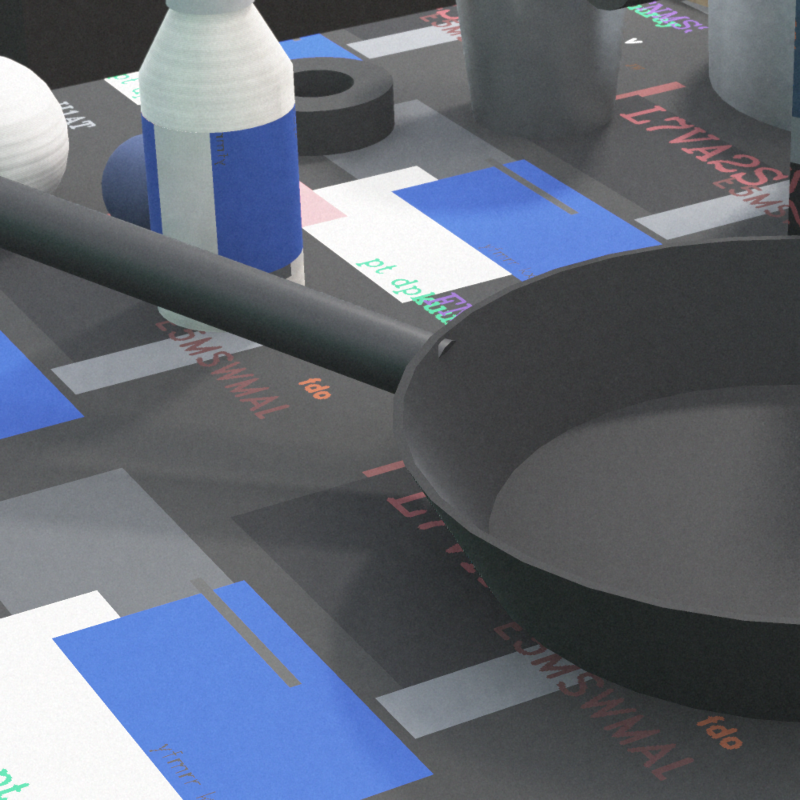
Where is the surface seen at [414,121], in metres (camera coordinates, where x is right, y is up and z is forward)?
(0.006, 0.115, 1.092)

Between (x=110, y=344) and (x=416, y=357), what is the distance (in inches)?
6.26

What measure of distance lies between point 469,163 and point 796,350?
0.748 ft

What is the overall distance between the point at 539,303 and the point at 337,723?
190 mm

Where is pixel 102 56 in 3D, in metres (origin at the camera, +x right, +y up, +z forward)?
(-0.283, 0.327, 2.518)

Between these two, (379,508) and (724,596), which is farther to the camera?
(379,508)

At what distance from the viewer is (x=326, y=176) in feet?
3.419

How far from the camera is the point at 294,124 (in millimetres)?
906

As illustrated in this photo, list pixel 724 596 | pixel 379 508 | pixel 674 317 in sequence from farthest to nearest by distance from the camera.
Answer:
1. pixel 674 317
2. pixel 379 508
3. pixel 724 596

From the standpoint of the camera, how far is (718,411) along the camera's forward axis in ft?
2.771

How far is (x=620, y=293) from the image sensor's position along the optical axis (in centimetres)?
85.3

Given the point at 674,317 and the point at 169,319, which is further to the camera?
the point at 169,319

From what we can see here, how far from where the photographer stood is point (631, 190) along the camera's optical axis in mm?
1019

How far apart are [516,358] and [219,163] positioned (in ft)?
0.435

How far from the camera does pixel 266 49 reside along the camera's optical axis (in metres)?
0.889

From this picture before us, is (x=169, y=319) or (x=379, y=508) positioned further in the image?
(x=169, y=319)

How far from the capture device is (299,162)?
41.57 inches

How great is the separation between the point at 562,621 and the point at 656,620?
38 millimetres

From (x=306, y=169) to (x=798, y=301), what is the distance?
259 mm

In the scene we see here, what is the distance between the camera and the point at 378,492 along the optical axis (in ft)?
2.668

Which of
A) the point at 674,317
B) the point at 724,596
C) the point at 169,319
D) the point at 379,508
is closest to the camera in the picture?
the point at 724,596

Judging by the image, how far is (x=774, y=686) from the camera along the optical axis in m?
0.681

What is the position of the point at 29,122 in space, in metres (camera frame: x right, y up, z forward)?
(-0.136, 0.102, 0.971)
